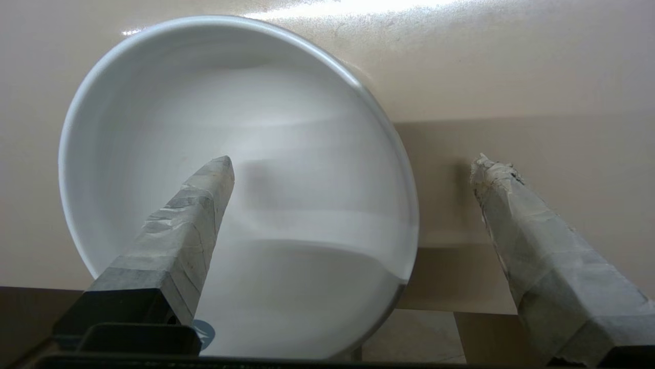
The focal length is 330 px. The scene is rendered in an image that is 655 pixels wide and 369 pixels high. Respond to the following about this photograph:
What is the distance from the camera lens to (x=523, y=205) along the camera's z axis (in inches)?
3.62

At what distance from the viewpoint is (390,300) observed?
0.333ft

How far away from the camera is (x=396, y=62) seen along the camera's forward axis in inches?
5.32

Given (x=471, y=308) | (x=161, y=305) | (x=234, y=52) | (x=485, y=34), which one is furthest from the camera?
(x=471, y=308)

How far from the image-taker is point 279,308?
0.13 metres

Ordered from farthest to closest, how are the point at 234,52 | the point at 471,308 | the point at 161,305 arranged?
the point at 471,308 → the point at 234,52 → the point at 161,305

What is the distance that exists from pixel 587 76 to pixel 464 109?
4.6cm

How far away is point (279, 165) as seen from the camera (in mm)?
148

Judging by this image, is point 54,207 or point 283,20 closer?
point 283,20

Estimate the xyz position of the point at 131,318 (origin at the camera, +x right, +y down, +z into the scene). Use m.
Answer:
(-0.040, 0.026, 0.065)

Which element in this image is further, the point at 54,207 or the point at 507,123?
the point at 54,207

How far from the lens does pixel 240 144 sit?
14.6 cm

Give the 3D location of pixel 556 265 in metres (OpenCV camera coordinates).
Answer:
(0.050, 0.018, 0.073)

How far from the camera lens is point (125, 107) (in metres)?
0.11

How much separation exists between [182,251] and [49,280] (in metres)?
0.18

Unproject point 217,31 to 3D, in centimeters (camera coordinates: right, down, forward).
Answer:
(-3.1, -4.2, 8.9)

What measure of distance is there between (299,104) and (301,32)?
31 millimetres

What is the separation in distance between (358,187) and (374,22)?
6.7 centimetres

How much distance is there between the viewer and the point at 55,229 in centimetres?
18.6

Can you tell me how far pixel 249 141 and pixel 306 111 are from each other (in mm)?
30

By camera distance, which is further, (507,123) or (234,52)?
(507,123)

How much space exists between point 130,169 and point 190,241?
2.25 inches

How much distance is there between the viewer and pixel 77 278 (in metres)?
0.19
